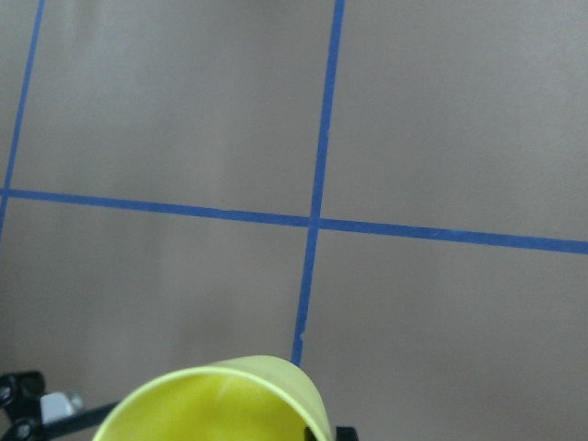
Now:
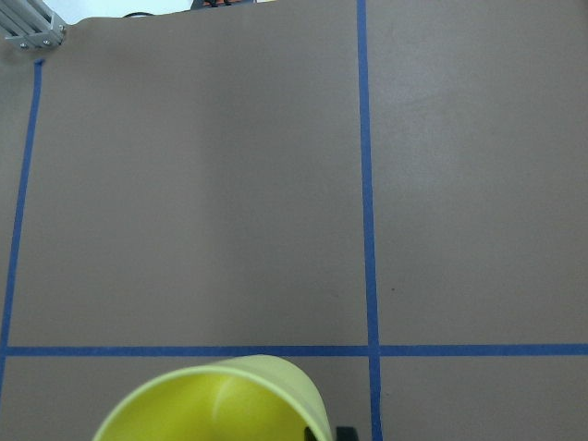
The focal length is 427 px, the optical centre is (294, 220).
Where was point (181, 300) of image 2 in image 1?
[560, 182]
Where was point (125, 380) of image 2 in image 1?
[478, 271]
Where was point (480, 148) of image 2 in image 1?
out of view
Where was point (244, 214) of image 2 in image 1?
out of view
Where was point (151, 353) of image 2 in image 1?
[514, 243]
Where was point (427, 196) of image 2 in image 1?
out of view
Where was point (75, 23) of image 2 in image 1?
out of view
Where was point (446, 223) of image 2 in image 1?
out of view
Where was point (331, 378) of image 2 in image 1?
out of view
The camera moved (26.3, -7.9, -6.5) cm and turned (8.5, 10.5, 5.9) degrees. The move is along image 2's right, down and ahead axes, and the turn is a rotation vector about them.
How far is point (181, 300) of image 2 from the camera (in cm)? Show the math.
Same point in image 1: (560, 182)
Lens distortion: small
Without the rotation = (560, 182) rotated by (-8.5, -10.5, -5.9) degrees = (459, 225)
Disparity in x = 459 − 181 = 278 px
Pixels from centre = 459 − 294 = 165 px
Depth = (focal length × move right − pixels from centre × move ahead) ÷ disparity = (427 × 26.3 − 165 × (-6.5)) ÷ 278 = (11230.1 − (-1072.5)) ÷ 278 = 12302.6 ÷ 278 = 44.3 cm
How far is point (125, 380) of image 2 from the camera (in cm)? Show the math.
Same point in image 1: (478, 271)
Lens distortion: small
Without the rotation = (478, 271) rotated by (-8.5, -10.5, -5.9) degrees = (402, 317)
Disparity in x = 402 − 125 = 277 px
Pixels from centre = 402 − 294 = 108 px
Depth = (focal length × move right − pixels from centre × move ahead) ÷ disparity = (427 × 26.3 − 108 × (-6.5)) ÷ 277 = (11230.1 − (-702)) ÷ 277 = 11932.1 ÷ 277 = 43.1 cm
